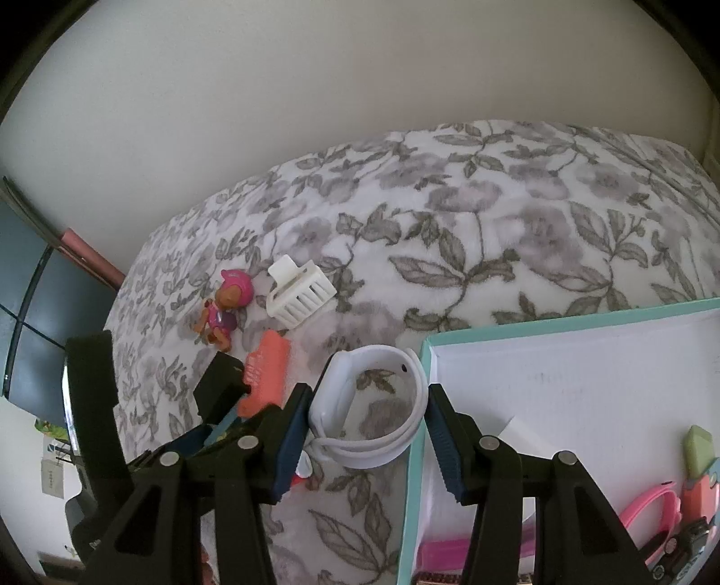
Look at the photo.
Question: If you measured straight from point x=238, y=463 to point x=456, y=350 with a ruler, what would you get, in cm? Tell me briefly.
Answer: distance from point x=238, y=463 to point x=456, y=350 is roughly 12.9 centimetres

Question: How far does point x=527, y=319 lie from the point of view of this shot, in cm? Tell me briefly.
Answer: The distance between the lens and point x=527, y=319 is 15.5 centimetres.

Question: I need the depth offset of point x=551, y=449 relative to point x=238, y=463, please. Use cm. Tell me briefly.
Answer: Relative to point x=238, y=463, point x=551, y=449 is further back by 3.2 centimetres.

